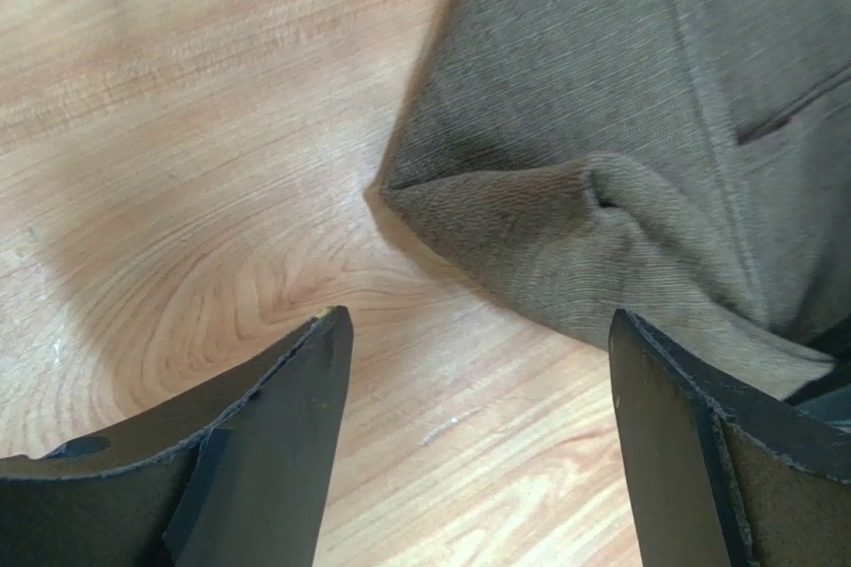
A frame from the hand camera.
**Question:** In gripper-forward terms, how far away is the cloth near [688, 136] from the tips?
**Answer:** around 8.7 cm

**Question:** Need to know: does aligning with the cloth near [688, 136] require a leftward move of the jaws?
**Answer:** nope

